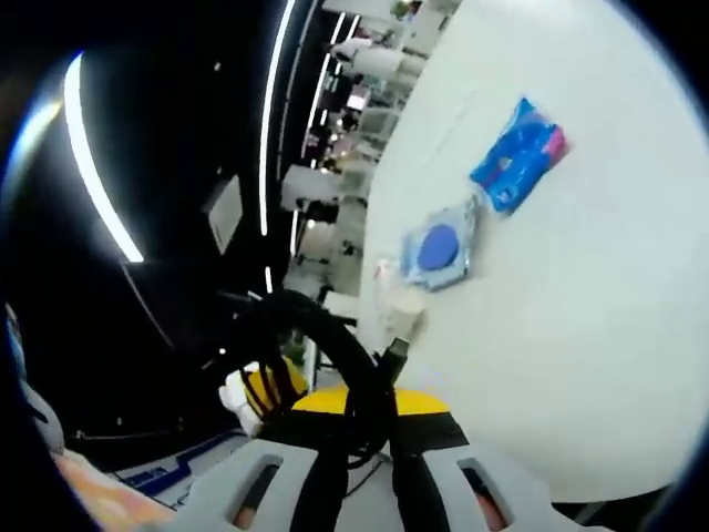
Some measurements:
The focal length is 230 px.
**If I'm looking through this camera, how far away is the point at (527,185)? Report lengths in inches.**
About 7.4in.

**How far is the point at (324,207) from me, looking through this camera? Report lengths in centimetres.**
Looks like 357.4cm.

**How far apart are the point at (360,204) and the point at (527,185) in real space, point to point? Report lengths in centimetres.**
They're about 357.0cm apart.

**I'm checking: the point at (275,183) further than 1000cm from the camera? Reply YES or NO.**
NO.

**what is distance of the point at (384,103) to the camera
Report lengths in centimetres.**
Approximately 236.6cm.

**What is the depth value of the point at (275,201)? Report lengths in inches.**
Roughly 201.8in.

